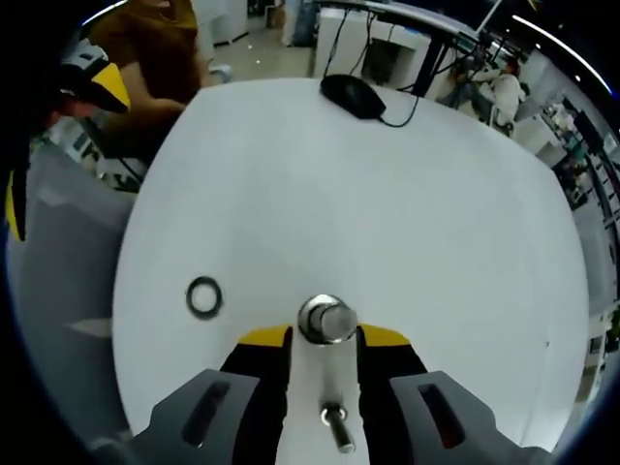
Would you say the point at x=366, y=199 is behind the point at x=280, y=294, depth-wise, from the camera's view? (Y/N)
Y
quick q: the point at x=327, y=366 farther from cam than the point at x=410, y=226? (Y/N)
N
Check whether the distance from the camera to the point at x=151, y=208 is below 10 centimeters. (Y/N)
N
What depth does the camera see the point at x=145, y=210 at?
About 16.9 centimeters
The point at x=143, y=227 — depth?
About 16.1 centimeters
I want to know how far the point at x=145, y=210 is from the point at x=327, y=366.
About 24.0 centimeters
